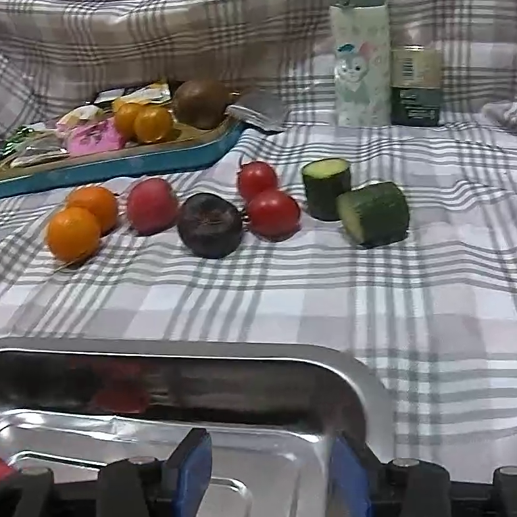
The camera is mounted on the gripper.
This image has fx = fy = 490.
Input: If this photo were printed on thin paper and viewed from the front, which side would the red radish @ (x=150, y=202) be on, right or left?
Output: left
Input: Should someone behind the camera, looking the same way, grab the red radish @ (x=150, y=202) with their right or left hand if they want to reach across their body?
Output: right
